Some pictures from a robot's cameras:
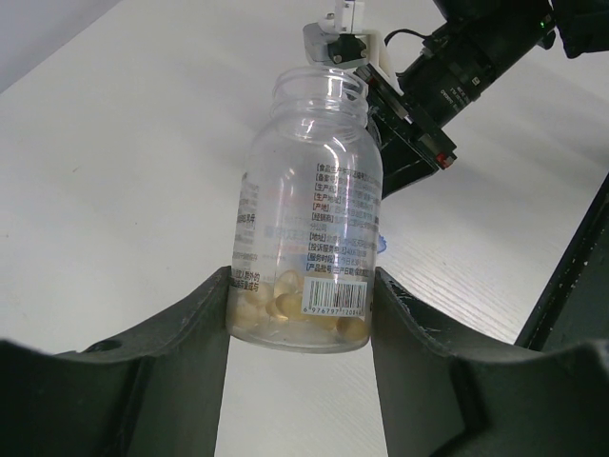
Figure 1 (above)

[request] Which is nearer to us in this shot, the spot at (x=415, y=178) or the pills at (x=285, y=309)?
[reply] The pills at (x=285, y=309).
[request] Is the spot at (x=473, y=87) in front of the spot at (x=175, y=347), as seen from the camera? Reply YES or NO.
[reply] NO.
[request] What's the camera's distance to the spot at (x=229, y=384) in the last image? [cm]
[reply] Approx. 37.0 cm.
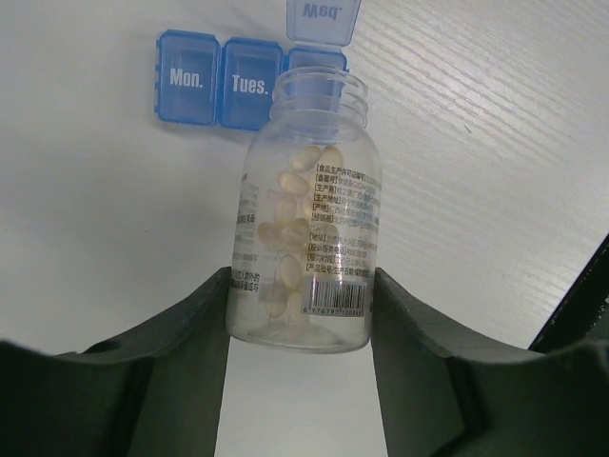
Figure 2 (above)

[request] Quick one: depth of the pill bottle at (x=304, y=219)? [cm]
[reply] Approx. 11.3 cm.
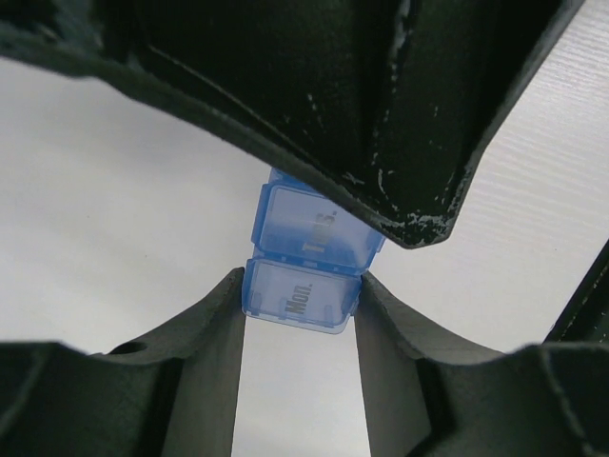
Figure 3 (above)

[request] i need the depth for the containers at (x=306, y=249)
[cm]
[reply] Approx. 11.9 cm.
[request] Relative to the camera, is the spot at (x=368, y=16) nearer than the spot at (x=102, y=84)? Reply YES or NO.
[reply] YES.
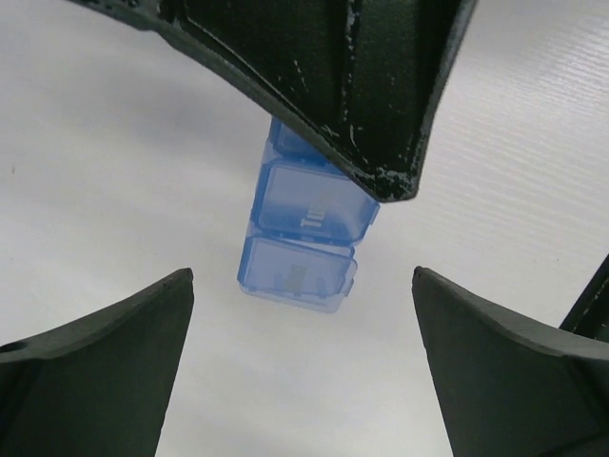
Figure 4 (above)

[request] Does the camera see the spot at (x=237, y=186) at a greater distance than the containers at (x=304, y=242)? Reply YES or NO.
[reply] YES.
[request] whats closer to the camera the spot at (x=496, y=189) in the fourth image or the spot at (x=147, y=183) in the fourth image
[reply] The spot at (x=496, y=189) in the fourth image.
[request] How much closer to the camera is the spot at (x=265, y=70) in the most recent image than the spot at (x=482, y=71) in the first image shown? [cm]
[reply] 20.1 cm.
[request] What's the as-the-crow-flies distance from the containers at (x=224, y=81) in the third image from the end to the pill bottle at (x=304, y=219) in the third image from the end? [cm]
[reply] Approx. 9.0 cm.
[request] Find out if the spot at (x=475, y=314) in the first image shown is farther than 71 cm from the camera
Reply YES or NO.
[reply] NO.
